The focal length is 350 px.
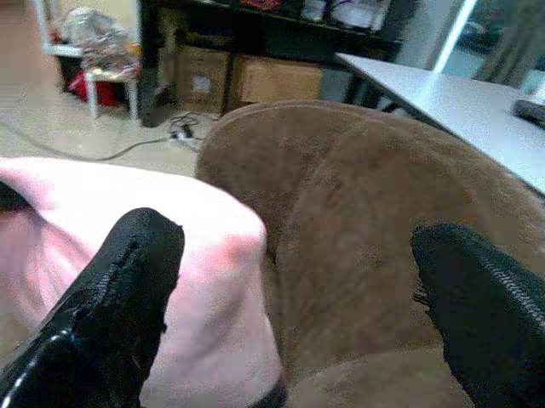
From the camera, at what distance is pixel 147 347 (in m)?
0.075

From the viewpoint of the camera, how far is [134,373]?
0.229 ft

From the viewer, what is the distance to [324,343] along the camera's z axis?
1.355 ft

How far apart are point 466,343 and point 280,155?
0.621 m

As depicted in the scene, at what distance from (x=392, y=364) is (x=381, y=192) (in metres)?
0.256

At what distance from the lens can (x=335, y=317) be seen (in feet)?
1.395

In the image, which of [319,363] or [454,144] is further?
[454,144]

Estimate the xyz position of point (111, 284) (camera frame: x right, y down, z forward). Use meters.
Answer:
(-0.030, 0.016, 0.064)

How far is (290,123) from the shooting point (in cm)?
68.5

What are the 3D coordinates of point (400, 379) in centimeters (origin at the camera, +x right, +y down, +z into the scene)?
(10.4, 14.6, 28.1)

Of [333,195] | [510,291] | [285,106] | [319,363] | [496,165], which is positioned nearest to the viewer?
[510,291]

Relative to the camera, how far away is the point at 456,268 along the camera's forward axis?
8.2 cm

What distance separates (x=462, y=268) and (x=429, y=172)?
0.429 metres

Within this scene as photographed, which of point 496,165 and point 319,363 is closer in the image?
point 319,363

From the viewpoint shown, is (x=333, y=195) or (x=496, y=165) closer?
(x=496, y=165)

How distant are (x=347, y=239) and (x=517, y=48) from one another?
155.3cm

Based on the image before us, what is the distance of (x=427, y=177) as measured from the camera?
466 mm

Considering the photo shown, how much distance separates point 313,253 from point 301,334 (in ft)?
0.418

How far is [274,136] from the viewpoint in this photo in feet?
2.278

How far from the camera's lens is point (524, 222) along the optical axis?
14.54 inches

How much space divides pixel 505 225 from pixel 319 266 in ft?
0.810

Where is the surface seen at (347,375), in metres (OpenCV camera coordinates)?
(0.072, 0.168, 0.332)

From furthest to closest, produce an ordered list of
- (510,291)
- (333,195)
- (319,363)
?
(333,195)
(319,363)
(510,291)
